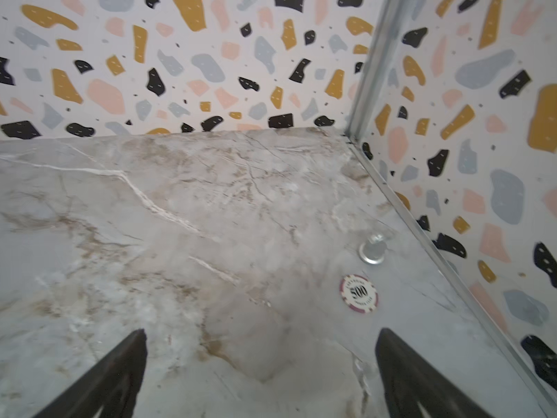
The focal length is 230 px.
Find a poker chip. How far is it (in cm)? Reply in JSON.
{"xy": [359, 293], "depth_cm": 25.3}
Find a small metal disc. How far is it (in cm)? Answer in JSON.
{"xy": [372, 249], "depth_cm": 26.3}
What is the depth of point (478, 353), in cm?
22.1
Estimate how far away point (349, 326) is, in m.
0.232
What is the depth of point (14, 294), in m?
0.236
